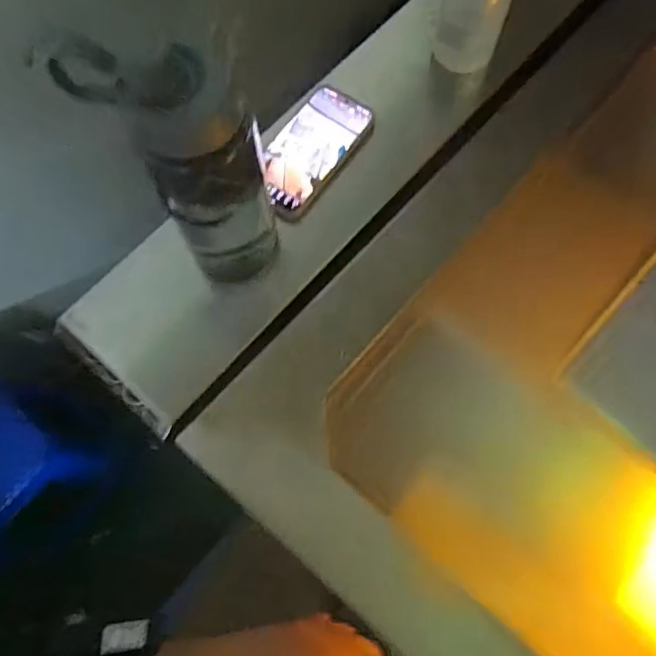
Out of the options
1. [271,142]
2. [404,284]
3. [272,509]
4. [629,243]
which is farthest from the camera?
[629,243]

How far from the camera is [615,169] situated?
0.77 meters

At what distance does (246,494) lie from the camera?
1.538 feet

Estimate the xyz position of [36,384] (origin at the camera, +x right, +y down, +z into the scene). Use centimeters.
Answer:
(-60.8, 11.7, 111.5)

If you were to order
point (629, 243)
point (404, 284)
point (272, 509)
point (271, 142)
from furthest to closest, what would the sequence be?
1. point (629, 243)
2. point (271, 142)
3. point (404, 284)
4. point (272, 509)

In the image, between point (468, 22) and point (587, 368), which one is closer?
point (468, 22)

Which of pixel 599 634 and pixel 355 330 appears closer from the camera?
pixel 355 330

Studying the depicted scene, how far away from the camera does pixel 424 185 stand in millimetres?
570

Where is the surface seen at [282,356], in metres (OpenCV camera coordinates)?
(-0.043, 0.027, 0.502)

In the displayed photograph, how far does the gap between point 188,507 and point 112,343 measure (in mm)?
898

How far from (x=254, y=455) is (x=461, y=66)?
1.589 feet

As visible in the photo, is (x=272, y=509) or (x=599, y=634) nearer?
(x=272, y=509)

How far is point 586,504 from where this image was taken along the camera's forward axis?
0.74m

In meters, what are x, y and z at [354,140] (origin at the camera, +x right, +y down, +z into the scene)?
(0.029, -0.205, 0.584)

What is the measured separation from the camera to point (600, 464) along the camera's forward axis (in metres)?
0.73

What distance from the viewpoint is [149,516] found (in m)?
1.31

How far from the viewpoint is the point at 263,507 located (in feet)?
1.55

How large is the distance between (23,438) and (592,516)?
107.4 cm

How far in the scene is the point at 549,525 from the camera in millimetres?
764

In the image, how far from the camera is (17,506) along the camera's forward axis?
43.34 inches

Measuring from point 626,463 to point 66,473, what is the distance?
42.75 inches

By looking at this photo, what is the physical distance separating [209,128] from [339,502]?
1.091ft

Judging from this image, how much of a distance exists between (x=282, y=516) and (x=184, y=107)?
1.114ft
